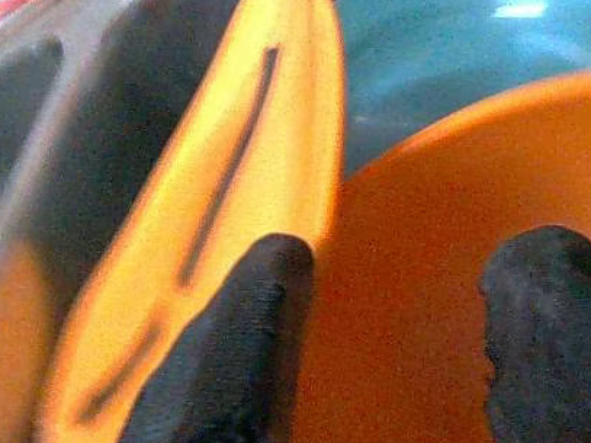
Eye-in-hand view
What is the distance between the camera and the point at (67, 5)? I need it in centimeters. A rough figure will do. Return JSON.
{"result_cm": 46}
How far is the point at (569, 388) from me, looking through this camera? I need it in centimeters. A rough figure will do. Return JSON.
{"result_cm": 6}
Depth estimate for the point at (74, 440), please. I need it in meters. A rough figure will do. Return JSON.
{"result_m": 0.23}
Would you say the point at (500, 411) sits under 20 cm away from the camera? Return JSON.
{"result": true}
